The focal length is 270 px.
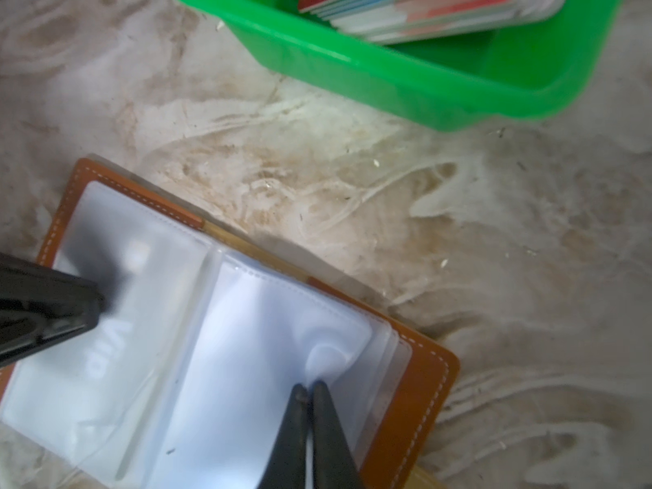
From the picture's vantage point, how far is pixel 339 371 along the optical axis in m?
0.093

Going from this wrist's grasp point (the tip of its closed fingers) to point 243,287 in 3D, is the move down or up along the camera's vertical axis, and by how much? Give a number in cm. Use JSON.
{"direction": "up", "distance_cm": 3.6}

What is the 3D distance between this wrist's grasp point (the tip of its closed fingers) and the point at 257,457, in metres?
0.028

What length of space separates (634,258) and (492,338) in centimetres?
4.9

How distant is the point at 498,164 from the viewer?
9.6 centimetres

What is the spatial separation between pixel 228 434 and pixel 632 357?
0.138 meters

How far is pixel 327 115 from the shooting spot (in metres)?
0.099

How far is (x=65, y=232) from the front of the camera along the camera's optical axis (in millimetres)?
104

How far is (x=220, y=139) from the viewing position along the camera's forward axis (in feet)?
0.335

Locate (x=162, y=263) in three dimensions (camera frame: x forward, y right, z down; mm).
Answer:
(100, -62, 7)

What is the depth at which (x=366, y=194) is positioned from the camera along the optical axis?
0.099m

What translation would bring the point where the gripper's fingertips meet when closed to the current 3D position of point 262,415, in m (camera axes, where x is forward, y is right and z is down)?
(0.000, -0.018, 0.006)

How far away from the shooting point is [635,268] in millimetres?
94

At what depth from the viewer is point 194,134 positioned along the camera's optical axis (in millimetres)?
103

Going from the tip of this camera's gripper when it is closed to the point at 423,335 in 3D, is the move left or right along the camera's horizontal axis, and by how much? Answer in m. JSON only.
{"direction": "right", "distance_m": 0.038}

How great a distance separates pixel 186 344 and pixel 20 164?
0.103 m

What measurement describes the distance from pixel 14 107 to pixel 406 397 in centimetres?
19.0

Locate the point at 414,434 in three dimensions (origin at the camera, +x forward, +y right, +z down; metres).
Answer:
(0.097, 0.030, 0.061)

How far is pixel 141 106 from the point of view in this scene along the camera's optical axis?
0.104m

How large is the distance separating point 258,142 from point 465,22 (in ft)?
0.228

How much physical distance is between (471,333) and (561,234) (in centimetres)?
4.2

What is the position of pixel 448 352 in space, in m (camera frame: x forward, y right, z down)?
(0.097, 0.042, 0.035)
